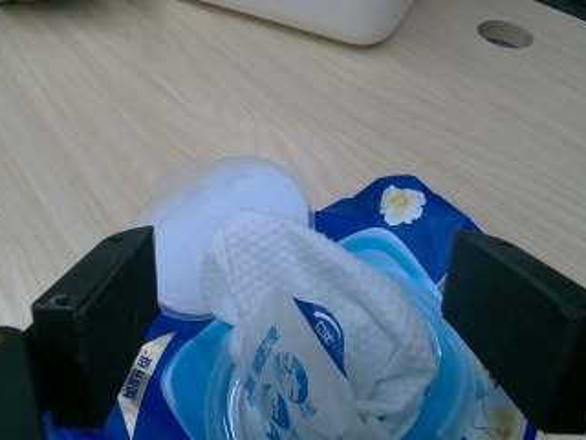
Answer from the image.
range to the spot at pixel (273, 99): 302 mm.
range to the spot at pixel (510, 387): 81 mm.
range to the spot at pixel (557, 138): 300 mm.
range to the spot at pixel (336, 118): 295 mm.
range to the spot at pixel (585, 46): 380 mm.
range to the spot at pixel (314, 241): 143 mm.
